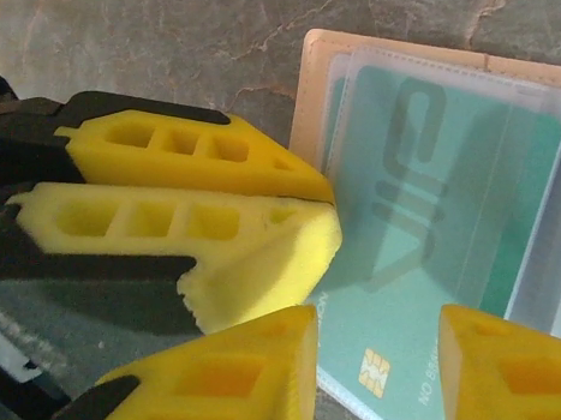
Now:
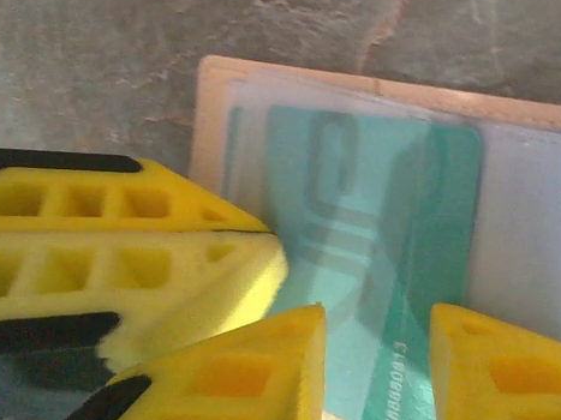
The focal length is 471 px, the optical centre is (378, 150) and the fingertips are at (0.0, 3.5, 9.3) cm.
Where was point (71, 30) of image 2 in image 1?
[175, 5]
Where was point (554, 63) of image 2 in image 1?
out of view
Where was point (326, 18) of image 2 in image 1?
out of view
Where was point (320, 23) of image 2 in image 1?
out of view
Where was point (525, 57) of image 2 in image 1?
out of view
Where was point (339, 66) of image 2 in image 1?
[446, 39]
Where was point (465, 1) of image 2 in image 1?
out of view
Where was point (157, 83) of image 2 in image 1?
[256, 54]
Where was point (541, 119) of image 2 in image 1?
out of view
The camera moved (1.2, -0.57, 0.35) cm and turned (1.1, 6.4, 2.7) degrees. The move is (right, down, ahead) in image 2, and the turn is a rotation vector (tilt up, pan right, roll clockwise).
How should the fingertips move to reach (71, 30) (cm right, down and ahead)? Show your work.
In image 1: (175, 5)
Lens distortion: small
Without the rotation = (175, 5) rotated by (-1.1, -6.4, -2.7) degrees = (104, 18)
Parallax in x = 104 - 71 = 33 px
Pixels from centre = 104 - 378 = -274 px
Depth = (focal length × move right - pixels from centre × move ahead) / parallax = (471 × 1.2 - (-274) × 0.35) / 33 = (565.2 - (-95.9)) / 33 = 661.1 / 33 = 20.0 cm
Right of the camera ≈ -13.2 cm
Down from the camera ≈ -5.2 cm
From the fingertips = (right, down, depth) - fingertips = (-13.2, -5.2, 20.0) - (0.0, 3.5, 9.3) = (-13.2, -8.7, 10.7) cm
Between the fingers? no
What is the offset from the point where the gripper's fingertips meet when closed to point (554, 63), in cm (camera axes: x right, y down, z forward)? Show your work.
In image 1: out of view, so can't triangulate
Depth by eye ≈ 8.7 cm
Right of the camera = (x - centre x) × depth / focal length = (554 - 378) × 8.7 / 471 = 3.3 cm
Down from the camera = (y - centre y) × depth / focal length = (63 - 150) × 8.7 / 471 = -1.6 cm
From the fingertips = (right, down, depth) - fingertips = (3.3, -1.6, 8.7) - (0.0, 3.5, 9.3) = (3.3, -5.1, -0.6) cm
Between the fingers? no
